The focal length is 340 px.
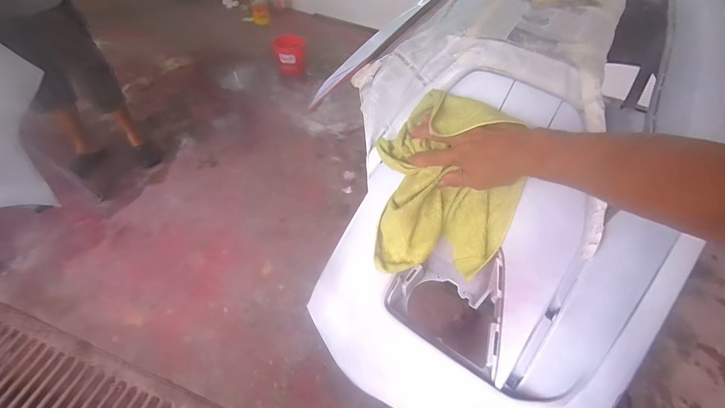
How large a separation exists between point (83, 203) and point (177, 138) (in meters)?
0.669

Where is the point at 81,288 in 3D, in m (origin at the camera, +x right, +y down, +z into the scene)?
(-1.161, 0.351, 1.447)

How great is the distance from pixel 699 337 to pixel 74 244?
8.490 ft

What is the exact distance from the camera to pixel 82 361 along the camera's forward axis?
1.266 metres

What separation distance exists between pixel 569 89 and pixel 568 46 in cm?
9.9

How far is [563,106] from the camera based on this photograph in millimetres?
482

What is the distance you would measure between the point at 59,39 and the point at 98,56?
0.150 m

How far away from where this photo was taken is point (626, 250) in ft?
1.463

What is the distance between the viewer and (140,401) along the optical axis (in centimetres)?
124.6

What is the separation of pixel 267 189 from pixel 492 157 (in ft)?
5.257

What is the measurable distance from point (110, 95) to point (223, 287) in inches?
48.63

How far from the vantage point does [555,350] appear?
47.0cm

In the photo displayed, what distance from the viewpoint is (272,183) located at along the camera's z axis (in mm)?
1921

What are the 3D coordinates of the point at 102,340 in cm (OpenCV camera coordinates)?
(-98.9, 52.3, 133.2)

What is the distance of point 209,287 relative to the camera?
4.881 feet

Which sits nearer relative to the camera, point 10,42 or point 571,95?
point 571,95

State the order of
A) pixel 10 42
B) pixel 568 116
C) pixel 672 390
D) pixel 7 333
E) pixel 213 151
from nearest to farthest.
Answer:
pixel 568 116 → pixel 672 390 → pixel 7 333 → pixel 10 42 → pixel 213 151

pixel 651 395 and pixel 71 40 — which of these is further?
pixel 71 40

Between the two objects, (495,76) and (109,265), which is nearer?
(495,76)

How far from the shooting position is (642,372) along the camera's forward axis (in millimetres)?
1172

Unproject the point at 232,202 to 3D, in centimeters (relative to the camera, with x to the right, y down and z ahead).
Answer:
(-67.0, -0.6, 179.5)

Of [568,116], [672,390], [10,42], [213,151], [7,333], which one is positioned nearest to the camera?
[568,116]

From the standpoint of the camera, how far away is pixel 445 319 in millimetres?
1332
